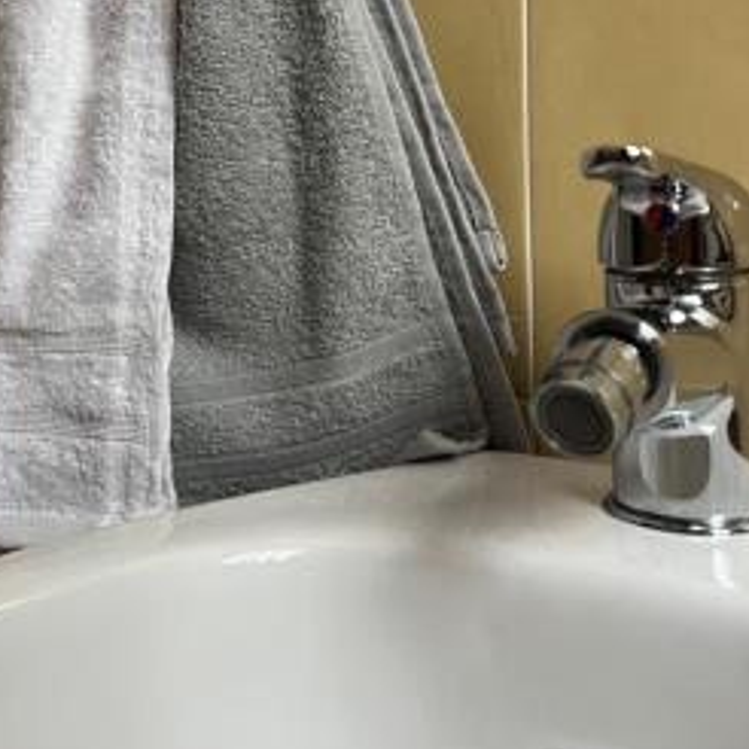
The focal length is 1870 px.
**How do the chrome faucet and the white towel @ (x=56, y=229) compare, which is closer to the camera?**
the chrome faucet

**From where this photo was taken, how far away is the gray towel @ (x=318, y=196)? Roughly is fine.**
671 mm

